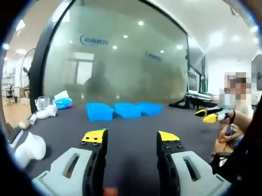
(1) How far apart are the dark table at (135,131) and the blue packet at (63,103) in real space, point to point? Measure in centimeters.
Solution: 47.5cm
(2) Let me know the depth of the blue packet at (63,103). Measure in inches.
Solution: 16.7in
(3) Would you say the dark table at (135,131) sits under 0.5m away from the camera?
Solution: yes
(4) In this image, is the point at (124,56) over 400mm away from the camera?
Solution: yes
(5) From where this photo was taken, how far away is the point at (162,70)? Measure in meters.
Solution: 0.946m
